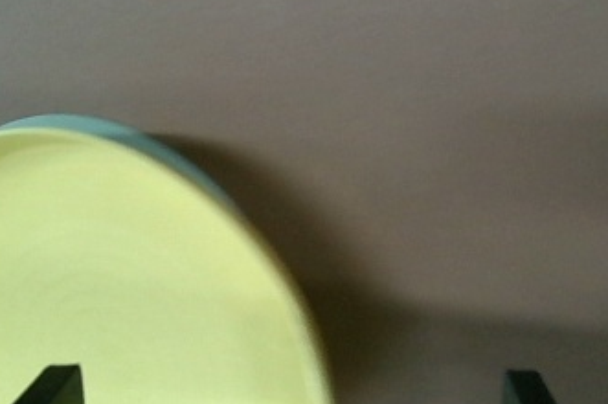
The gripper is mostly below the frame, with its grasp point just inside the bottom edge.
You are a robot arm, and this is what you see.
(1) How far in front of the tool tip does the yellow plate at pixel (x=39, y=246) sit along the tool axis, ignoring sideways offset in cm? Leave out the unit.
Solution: 10.5
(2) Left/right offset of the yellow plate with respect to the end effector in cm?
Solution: 10.5 to the left
